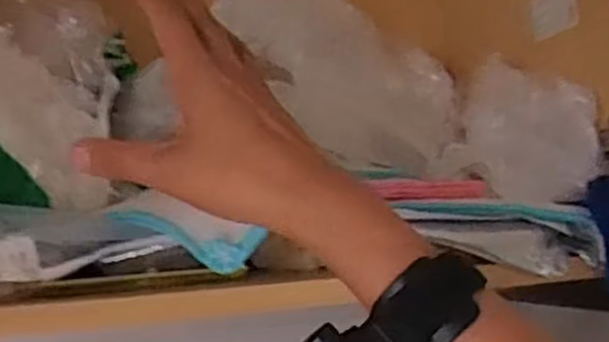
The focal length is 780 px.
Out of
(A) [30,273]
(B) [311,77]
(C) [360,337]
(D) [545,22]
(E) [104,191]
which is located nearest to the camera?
(C) [360,337]

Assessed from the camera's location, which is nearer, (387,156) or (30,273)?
(30,273)

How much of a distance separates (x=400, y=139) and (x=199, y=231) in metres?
0.24

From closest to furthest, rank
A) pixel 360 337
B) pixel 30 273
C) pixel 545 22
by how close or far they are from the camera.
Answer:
1. pixel 360 337
2. pixel 30 273
3. pixel 545 22

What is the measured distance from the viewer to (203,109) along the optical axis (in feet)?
1.27

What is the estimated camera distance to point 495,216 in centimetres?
55.9

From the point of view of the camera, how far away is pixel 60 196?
1.628ft

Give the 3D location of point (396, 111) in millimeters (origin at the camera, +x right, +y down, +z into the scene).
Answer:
(78, -51, 658)

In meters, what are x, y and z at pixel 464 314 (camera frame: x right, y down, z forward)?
(0.068, 0.061, 0.325)

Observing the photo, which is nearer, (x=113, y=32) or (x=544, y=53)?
(x=113, y=32)

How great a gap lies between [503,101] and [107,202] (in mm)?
368

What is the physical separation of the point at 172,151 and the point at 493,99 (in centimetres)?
40.7

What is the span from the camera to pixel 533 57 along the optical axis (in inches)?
29.77

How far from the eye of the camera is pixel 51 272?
452mm

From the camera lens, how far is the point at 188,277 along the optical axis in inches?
20.00

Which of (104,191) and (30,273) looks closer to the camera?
(30,273)

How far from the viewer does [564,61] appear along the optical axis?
71.6cm

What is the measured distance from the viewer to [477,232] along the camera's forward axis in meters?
0.56

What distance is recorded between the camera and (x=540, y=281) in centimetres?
57.3

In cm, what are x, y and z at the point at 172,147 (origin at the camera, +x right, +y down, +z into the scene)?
(-6.6, -1.2, 39.3)

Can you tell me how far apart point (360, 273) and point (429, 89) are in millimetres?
428

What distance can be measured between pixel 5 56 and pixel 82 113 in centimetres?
5.9

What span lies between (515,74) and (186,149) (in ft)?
1.35
